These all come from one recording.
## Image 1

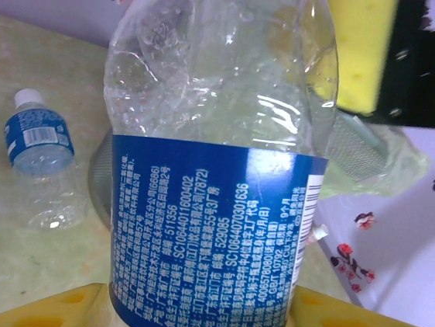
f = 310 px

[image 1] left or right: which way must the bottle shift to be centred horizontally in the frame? right
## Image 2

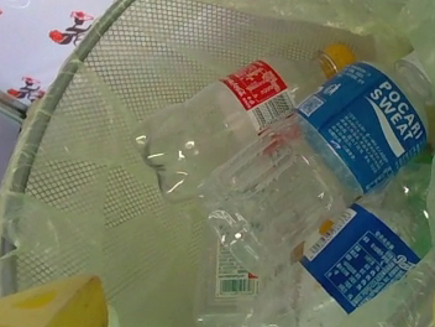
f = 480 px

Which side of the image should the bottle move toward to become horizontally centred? left
